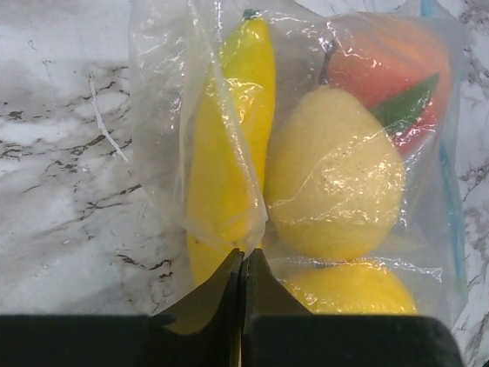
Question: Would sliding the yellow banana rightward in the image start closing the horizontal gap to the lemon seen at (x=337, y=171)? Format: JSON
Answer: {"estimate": "yes"}

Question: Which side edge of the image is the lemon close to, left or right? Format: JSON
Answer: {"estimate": "right"}

